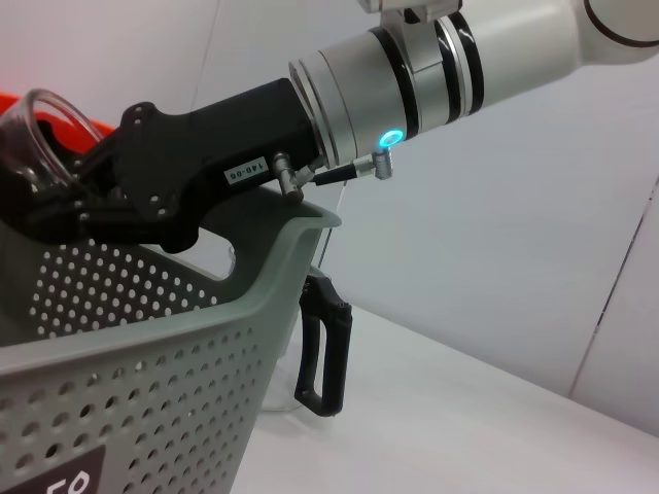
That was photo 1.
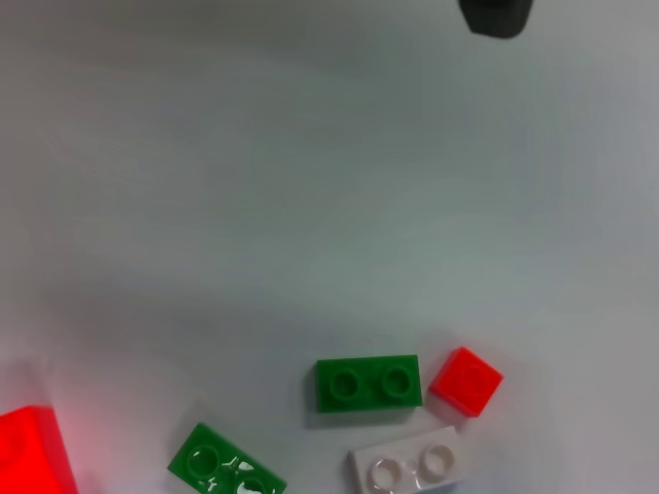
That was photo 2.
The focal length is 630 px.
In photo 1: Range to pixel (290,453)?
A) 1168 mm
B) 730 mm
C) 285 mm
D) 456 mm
D
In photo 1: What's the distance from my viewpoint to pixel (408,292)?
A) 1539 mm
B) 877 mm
B
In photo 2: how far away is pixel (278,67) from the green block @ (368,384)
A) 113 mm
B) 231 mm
A
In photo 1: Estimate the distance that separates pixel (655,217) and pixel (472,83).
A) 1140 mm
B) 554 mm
B
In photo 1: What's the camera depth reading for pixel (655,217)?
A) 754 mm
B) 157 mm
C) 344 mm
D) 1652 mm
A
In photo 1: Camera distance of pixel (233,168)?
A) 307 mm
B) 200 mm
A
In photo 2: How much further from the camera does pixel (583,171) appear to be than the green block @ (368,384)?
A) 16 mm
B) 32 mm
B
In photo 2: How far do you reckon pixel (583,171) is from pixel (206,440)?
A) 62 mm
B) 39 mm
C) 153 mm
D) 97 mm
C
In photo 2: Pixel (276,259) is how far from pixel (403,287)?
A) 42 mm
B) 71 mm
A
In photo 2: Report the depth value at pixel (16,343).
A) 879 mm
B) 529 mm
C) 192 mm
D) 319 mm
C
